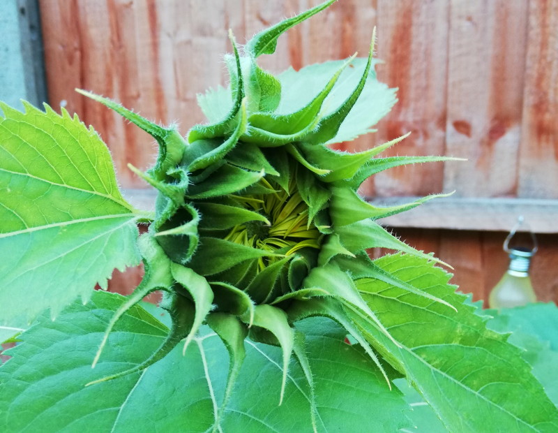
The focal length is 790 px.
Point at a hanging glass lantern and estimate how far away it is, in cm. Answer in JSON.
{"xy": [515, 272], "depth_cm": 103.6}
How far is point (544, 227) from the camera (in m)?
1.06
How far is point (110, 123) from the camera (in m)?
1.23
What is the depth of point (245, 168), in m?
0.54
